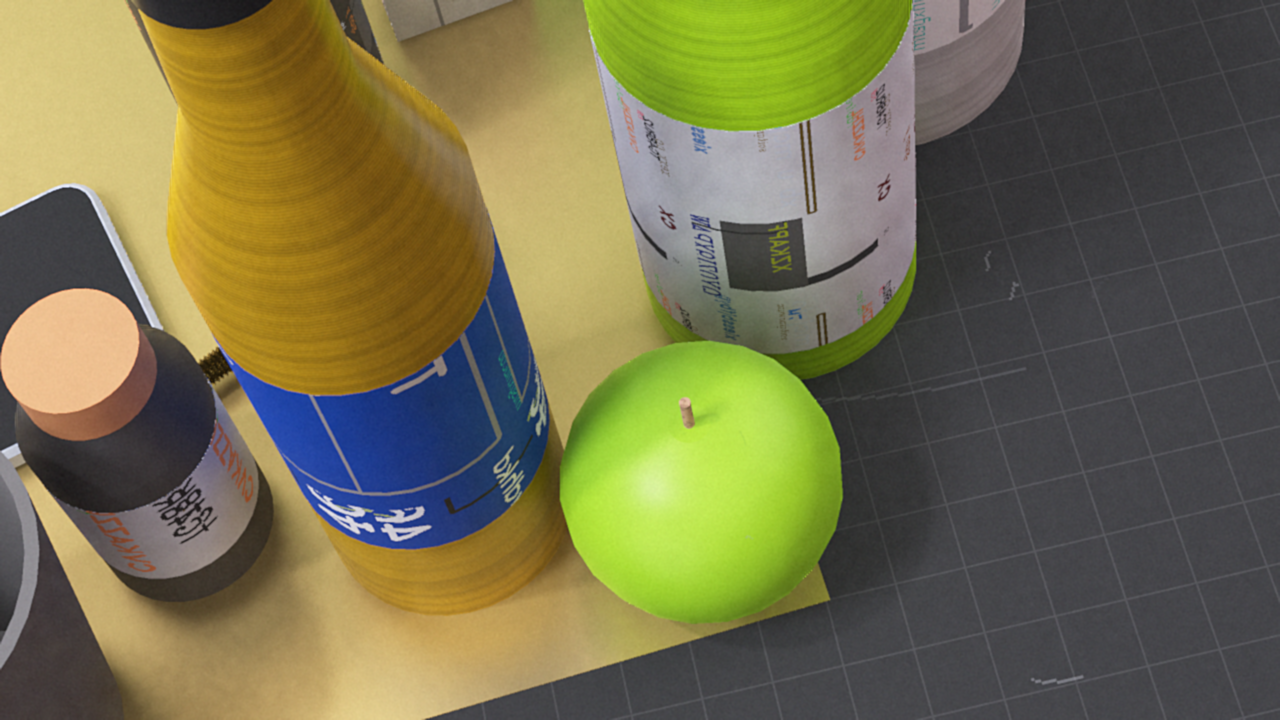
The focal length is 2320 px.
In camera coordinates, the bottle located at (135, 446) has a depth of 50 cm.
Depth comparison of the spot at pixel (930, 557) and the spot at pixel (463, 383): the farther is the spot at pixel (930, 557).
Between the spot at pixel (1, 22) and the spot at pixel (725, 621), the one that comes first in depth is the spot at pixel (725, 621).
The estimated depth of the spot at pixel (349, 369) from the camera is 44 cm.
